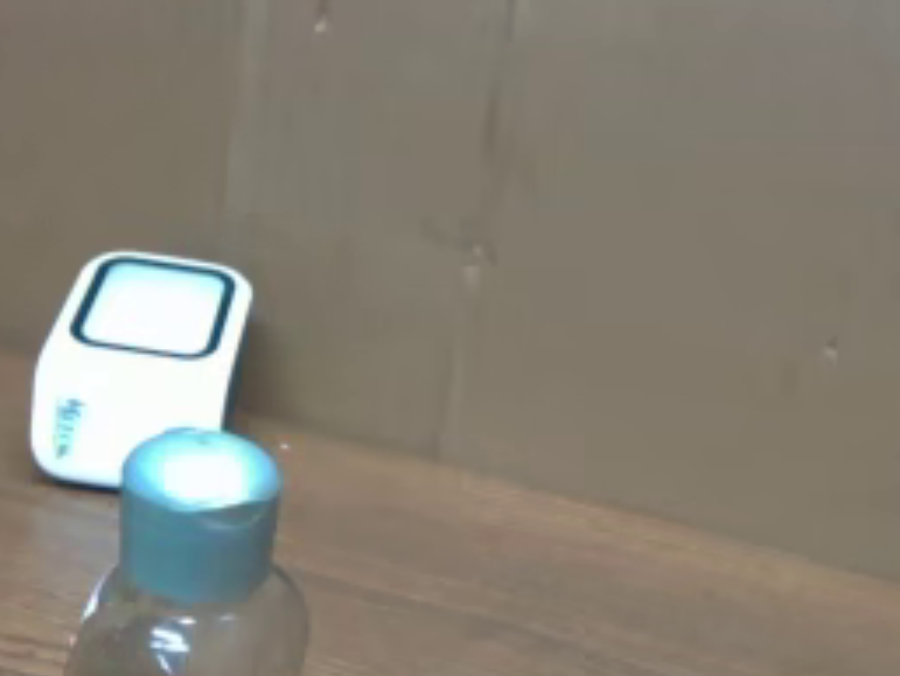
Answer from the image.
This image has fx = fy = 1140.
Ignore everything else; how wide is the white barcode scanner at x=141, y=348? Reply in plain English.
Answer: The width of the white barcode scanner at x=141, y=348 is 9.0 cm.
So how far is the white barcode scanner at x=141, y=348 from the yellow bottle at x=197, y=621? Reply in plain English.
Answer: distance from the white barcode scanner at x=141, y=348 to the yellow bottle at x=197, y=621 is roughly 35.9 cm
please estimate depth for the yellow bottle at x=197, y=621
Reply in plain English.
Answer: The distance from the camera to the yellow bottle at x=197, y=621 is 22.3 cm.
